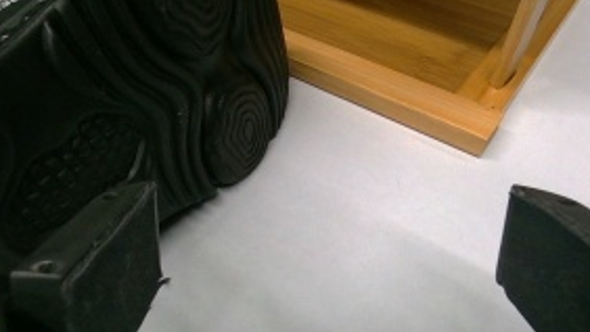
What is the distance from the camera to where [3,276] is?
0.093 metres

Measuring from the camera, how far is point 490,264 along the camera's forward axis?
0.488 feet

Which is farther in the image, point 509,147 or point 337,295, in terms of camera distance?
point 509,147

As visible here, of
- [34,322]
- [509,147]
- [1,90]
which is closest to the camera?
[34,322]

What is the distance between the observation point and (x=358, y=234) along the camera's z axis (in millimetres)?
156

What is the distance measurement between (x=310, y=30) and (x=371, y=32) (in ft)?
0.101

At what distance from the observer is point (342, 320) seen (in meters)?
0.135

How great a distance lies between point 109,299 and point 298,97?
0.146 m

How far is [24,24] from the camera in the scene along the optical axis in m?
0.101

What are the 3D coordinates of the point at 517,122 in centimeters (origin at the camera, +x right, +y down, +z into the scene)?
(9.5, -1.9, 19.6)

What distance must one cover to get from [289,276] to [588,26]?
22.2 centimetres

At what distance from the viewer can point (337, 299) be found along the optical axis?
0.459 feet

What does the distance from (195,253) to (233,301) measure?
2.2cm

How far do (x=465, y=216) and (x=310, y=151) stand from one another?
0.062m

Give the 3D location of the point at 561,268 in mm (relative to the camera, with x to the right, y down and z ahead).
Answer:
(46, 18, 79)

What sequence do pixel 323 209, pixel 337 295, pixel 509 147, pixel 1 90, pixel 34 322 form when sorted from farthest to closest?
pixel 509 147
pixel 323 209
pixel 337 295
pixel 1 90
pixel 34 322

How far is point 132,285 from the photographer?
83mm

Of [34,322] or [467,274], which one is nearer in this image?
[34,322]

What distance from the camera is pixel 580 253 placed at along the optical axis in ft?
0.245

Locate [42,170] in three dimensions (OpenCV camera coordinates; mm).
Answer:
(-61, 1, 107)

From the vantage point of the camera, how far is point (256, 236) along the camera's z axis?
155 mm

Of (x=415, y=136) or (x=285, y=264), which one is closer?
(x=285, y=264)

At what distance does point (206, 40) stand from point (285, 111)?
0.219ft
